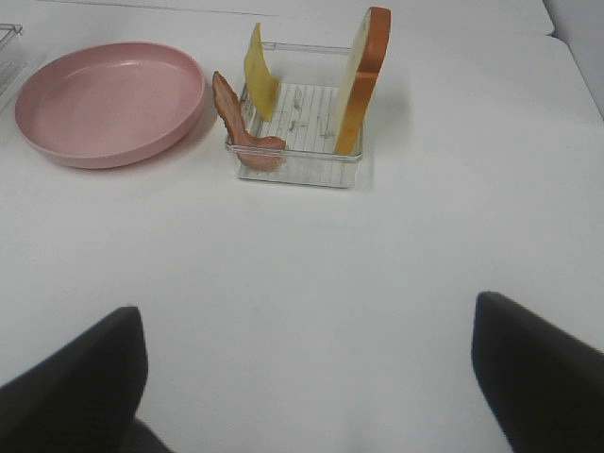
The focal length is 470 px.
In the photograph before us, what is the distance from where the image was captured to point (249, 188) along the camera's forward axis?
1.566ft

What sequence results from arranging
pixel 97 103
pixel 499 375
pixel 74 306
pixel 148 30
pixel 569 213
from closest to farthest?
pixel 499 375 < pixel 74 306 < pixel 569 213 < pixel 97 103 < pixel 148 30

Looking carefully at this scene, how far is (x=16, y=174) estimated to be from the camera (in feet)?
1.597

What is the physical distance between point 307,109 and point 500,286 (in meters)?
0.292

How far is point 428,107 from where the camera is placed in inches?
22.20

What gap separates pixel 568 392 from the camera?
83mm

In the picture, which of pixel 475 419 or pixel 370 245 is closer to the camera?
pixel 475 419

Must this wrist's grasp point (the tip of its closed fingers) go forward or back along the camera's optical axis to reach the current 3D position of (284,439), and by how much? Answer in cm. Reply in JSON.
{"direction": "forward", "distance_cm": 20.4}

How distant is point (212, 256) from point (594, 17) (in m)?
0.548

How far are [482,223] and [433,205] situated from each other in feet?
0.157

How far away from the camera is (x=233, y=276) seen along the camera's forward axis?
1.344 ft

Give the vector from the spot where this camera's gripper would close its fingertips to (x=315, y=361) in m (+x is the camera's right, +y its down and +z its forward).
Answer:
(0.010, 0.085, 0.240)

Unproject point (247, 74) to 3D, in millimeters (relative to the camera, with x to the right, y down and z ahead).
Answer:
(-58, -145, 506)

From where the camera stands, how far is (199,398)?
342 millimetres

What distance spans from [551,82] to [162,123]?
1.563 ft

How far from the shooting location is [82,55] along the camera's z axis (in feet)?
1.905

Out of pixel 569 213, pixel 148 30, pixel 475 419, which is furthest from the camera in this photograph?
pixel 148 30

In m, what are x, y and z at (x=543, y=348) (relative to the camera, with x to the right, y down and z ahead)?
(0.046, 0.026, 0.090)

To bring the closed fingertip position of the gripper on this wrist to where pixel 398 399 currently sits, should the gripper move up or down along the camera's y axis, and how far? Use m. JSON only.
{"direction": "down", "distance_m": 0.106}

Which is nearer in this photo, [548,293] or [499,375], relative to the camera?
[499,375]

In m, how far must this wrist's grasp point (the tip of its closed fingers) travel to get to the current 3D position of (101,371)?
0.047

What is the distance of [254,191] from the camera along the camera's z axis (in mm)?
476

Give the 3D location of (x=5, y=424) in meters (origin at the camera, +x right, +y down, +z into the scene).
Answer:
(-0.044, 0.032, 0.070)

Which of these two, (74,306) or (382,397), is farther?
(74,306)

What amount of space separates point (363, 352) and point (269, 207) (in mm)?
169

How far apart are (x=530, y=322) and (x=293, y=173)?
380 mm

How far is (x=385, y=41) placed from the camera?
0.416 m
